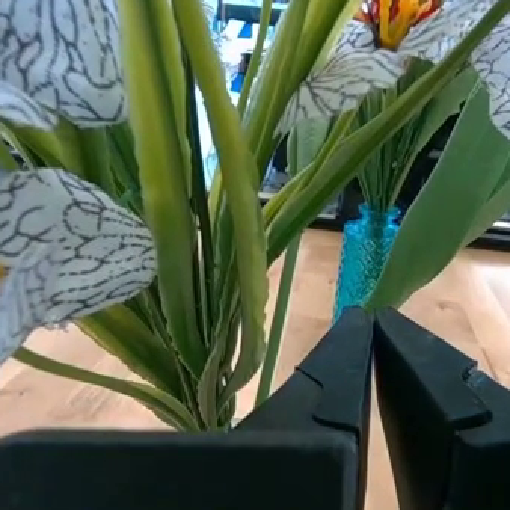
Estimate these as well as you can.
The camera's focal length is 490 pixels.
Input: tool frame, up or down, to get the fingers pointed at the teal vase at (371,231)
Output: In gripper coordinates, the vertical direction toward the teal vase at (371,231) is down.
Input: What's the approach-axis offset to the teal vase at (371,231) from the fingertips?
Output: Ignoring sideways offset, the teal vase at (371,231) is ahead of the fingertips along the gripper's axis by 29.0 centimetres.
